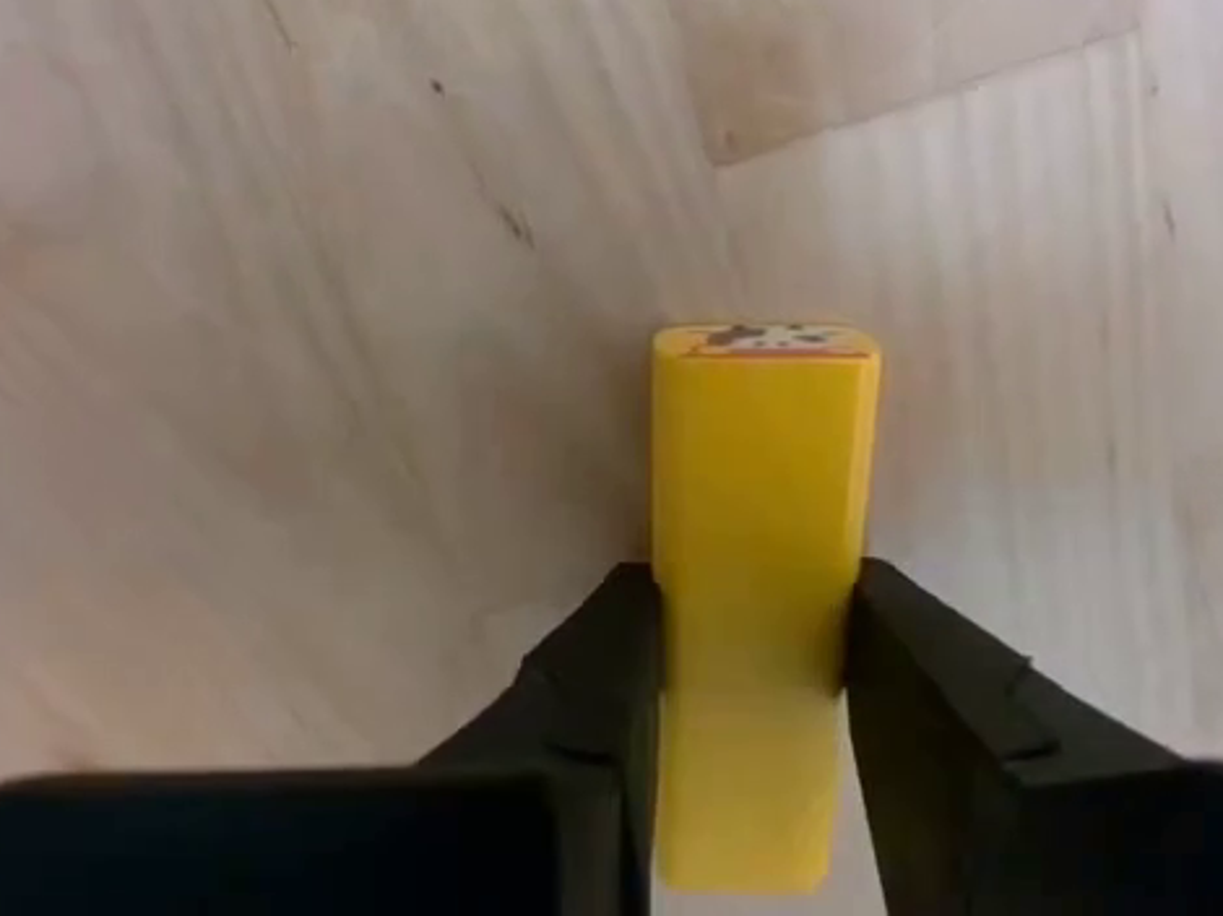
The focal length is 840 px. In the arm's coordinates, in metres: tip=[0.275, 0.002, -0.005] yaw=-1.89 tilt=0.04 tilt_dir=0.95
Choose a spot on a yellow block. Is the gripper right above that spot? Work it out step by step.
Yellow block: at (763, 500)
Spot straight below the gripper: (753, 594)
Offset right in the image ≈ 0.000 m
Offset up in the image ≈ 0.019 m
Image right, in the arm's axes = (cos(yaw), sin(yaw)) = (cos(-1.89), sin(-1.89)) = (-0.314, -0.949)
Image up, in the arm's axes = (-sin(yaw), cos(yaw)) = (0.949, -0.314)
Move = offset right * image right + offset up * image up = 0.000 * (-0.314, -0.949) + 0.019 * (0.949, -0.314) = (0.018, -0.006) m
Goal = tip + move = (0.275, 0.002) + (0.018, -0.006) = (0.293, -0.004) m
Distance to move = sqrt(0.018^2 + (-0.006)^2) = 0.019 m
Lined up (within 0.02 m)? 0.019 < 0.02, so yes
